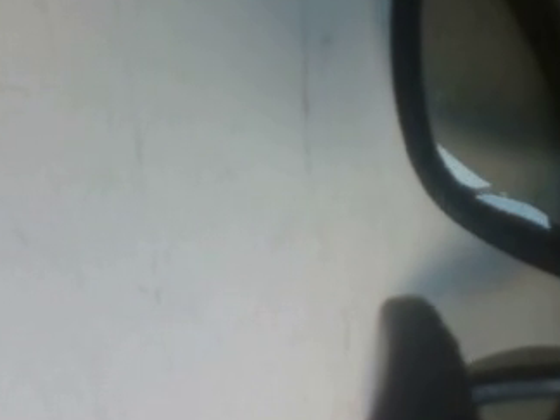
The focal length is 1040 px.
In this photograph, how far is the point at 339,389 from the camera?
0.545 feet

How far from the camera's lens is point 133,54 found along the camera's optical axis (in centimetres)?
14.7

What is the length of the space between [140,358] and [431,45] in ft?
0.218

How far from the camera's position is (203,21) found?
14.6cm

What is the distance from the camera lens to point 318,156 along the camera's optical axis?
15.2cm

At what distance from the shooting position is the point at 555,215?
0.147m

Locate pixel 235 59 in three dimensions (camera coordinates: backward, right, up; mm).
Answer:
(-148, -6, 22)

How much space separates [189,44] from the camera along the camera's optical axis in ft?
0.482

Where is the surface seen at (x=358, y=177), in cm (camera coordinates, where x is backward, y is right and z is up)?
(-15.3, 1.2, 0.5)

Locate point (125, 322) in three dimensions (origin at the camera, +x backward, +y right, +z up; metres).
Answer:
(-0.162, -0.024, -0.018)

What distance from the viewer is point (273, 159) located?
0.505 feet

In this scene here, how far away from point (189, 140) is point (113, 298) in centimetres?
2.8

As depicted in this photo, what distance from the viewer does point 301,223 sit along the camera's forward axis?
6.17 inches

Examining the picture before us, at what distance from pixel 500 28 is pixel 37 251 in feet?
0.246

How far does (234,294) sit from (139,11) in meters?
0.046

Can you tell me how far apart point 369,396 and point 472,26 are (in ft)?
0.198

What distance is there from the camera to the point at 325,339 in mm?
163
